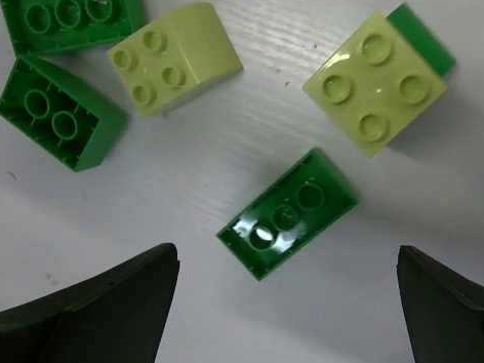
In top-left-origin pixel coordinates, would checking whether the y of the dark green lego near x=311, y=196 exceeds the y of the dark green brick near x=53, y=108 return true? Answer in JSON.
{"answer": "yes"}

If you traced a finger across the picture starting from its right side, would it hit the dark green brick near x=53, y=108 after the pale yellow-green lego near x=375, y=85? Answer in JSON.
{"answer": "yes"}

In an unmirrored copy of the camera image, which side of the dark green lego near x=311, y=196 would the dark green brick near x=53, y=108 appear on: right or left? Answer in JSON.
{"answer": "left"}

A rope from the camera is just long enough to reach the pale yellow-green lego near x=375, y=85. Would it reach the dark green lego near x=311, y=196 too? Answer in JSON.
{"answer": "no"}

Would the pale yellow-green lego near x=375, y=85 take up more of the picture if it were relocated to the dark green brick near x=53, y=108's position? Answer in JSON.
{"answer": "no"}

Left or right: which direction should I push the pale yellow-green lego near x=375, y=85 to close its gap with the photo's centre line? Answer in JSON.
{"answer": "left"}

